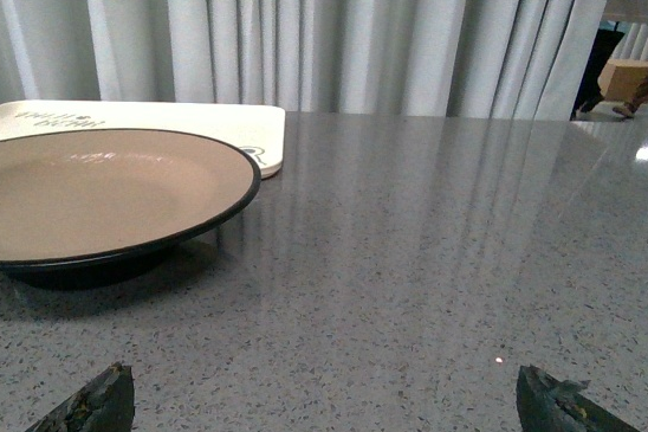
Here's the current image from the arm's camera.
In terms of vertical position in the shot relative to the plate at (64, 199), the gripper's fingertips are further down.
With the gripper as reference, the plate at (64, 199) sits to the left.
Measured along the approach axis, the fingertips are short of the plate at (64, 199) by 23.9 centimetres.
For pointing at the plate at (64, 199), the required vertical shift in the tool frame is down.
